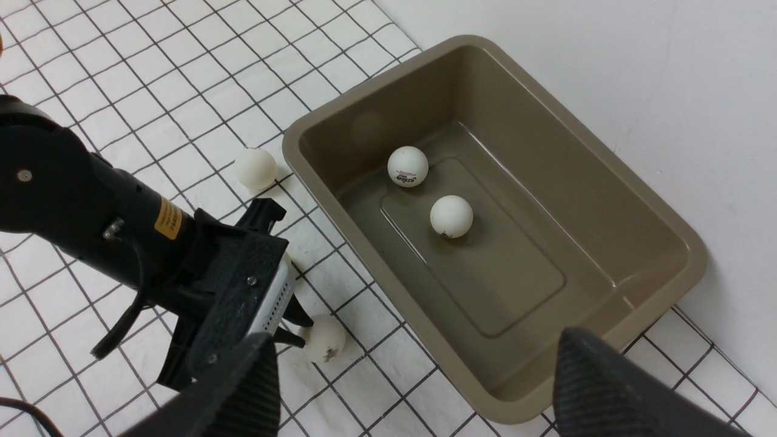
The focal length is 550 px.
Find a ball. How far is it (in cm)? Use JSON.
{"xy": [408, 164], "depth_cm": 52.9}
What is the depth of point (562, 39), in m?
0.46
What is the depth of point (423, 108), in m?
0.55
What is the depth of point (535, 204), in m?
0.56
